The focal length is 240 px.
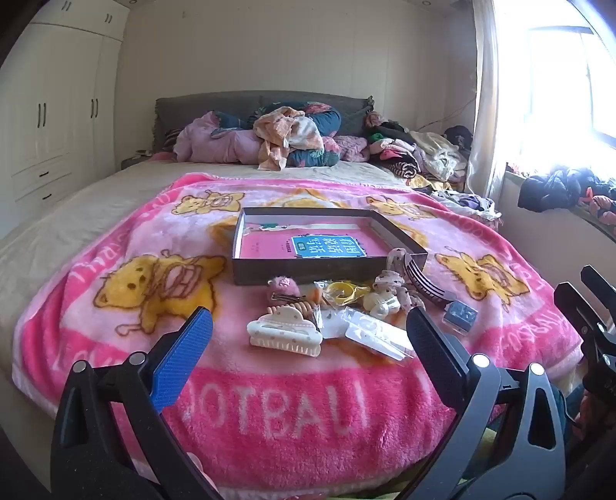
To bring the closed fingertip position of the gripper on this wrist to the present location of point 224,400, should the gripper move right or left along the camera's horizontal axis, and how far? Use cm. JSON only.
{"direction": "left", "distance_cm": 7.4}

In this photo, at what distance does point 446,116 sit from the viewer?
2.005 m

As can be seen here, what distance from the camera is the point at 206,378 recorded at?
185 mm

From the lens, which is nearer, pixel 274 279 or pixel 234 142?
pixel 274 279

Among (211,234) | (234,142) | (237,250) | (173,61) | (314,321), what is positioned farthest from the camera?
(173,61)

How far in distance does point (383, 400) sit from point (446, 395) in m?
0.153

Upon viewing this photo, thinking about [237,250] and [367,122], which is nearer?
[237,250]

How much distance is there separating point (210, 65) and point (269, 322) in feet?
8.688

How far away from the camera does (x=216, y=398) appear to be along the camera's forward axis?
170 millimetres

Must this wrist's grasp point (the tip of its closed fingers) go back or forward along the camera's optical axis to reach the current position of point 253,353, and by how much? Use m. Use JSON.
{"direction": "forward", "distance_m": 0.088}

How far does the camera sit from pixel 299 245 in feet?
1.392

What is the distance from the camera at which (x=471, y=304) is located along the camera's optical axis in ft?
0.955

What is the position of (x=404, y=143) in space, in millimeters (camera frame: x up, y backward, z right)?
(803, -1642, 771)

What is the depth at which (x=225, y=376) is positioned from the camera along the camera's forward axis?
19.0 cm

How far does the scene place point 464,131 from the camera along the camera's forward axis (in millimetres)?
1714

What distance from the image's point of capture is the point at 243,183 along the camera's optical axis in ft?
2.551

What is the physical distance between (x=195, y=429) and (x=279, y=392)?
0.087 meters

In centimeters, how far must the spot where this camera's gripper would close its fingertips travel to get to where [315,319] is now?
13.5

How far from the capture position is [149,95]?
1797 millimetres

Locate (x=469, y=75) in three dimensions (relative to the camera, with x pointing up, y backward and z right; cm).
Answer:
(162.0, -141.0, 154.8)

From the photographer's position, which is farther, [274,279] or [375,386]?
[274,279]

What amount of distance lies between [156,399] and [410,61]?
2.994m

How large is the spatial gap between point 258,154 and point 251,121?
0.569 meters

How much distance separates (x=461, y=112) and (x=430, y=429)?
258.3 centimetres

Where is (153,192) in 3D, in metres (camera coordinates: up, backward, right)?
(0.206, -0.777, -0.606)

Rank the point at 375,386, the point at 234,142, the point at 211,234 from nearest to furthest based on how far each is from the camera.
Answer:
1. the point at 375,386
2. the point at 211,234
3. the point at 234,142

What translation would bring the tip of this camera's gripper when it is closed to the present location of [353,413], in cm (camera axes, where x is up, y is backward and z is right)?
(-11.6, -3.9, 4.2)
